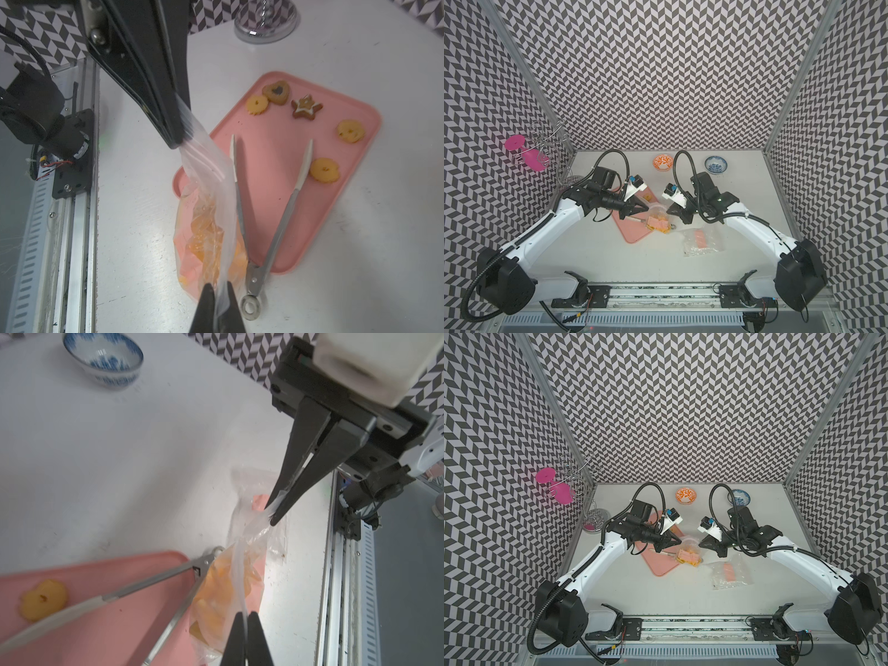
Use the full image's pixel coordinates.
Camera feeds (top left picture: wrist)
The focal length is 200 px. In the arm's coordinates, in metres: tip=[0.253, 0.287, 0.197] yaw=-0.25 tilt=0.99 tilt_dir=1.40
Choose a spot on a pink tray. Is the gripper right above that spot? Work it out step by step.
Pink tray: at (337, 193)
Going straight down, the gripper lands at: (224, 301)
Error right in the picture ≈ 0.166 m
Error up in the picture ≈ 0.125 m
Picture right, in the arm's axes = (cos(yaw), sin(yaw)) = (cos(-0.25), sin(-0.25)) = (0.969, -0.247)
Picture up, in the arm's axes = (-sin(yaw), cos(yaw)) = (0.247, 0.969)
Move = error right · picture right + error up · picture up = 0.166 · (0.969, -0.247) + 0.125 · (0.247, 0.969) = (0.192, 0.080) m
Target = tip + move = (0.253, 0.287) + (0.192, 0.080) = (0.445, 0.367) m
Length of the move = √(0.192² + 0.080²) = 0.208 m
Lined up (within 0.02 m)? 0.208 ≥ 0.02, so no
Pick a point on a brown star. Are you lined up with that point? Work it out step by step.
Brown star: at (307, 104)
Going straight down, the gripper lands at: (224, 301)
Error right in the picture ≈ 0.157 m
Error up in the picture ≈ 0.278 m
Picture right, in the arm's axes = (cos(yaw), sin(yaw)) = (cos(-0.25), sin(-0.25)) = (0.969, -0.247)
Picture up, in the arm's axes = (-sin(yaw), cos(yaw)) = (0.247, 0.969)
Move = error right · picture right + error up · picture up = 0.157 · (0.969, -0.247) + 0.278 · (0.247, 0.969) = (0.221, 0.231) m
Target = tip + move = (0.253, 0.287) + (0.221, 0.231) = (0.474, 0.518) m
Length of the move = √(0.221² + 0.231²) = 0.320 m
Lined up (within 0.02 m)? 0.320 ≥ 0.02, so no
